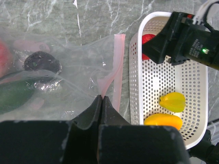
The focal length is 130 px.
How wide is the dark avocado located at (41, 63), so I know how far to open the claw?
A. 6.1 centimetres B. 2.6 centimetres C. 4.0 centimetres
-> C.
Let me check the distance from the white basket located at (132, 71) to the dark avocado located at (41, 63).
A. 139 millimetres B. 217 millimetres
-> B.
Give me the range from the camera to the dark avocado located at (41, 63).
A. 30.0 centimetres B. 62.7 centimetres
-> A.
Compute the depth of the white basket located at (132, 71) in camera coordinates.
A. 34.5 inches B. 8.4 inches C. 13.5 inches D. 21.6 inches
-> C.
